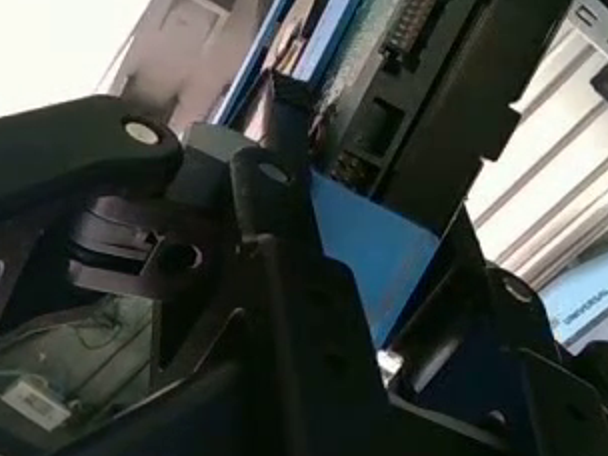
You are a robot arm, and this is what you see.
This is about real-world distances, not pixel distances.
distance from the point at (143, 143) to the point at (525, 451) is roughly 0.063 m
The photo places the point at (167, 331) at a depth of 0.111 m.
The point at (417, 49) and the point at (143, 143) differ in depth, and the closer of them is the point at (143, 143).
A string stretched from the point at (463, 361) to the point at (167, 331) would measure 0.043 m.
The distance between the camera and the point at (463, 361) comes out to 0.118 m.
